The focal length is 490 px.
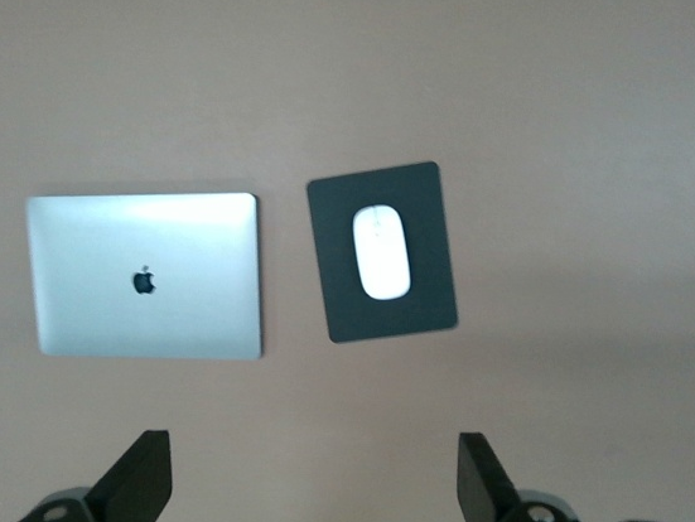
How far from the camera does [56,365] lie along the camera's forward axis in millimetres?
653

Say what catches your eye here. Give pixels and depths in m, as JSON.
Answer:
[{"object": "mouse", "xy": [382, 254], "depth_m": 0.584}]

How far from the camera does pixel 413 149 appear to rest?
595 mm

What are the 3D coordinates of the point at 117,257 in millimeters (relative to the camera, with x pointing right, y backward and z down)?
(-296, -627, -4)

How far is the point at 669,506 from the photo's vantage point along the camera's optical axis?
614mm

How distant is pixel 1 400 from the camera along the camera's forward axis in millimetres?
664

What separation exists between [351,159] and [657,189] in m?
0.366

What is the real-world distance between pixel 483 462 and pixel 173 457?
631mm

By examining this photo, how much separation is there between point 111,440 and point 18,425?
136 millimetres

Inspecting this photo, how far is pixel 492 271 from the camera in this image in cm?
60.2

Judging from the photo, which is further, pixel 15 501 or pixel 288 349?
pixel 15 501

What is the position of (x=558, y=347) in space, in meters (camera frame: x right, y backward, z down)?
(0.262, -0.605, 0.108)

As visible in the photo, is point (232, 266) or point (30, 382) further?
point (30, 382)

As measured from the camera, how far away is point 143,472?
0.421 ft

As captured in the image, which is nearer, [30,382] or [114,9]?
[114,9]

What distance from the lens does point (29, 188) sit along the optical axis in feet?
2.073

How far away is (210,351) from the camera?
63.1cm

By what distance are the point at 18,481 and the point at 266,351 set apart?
1.351ft
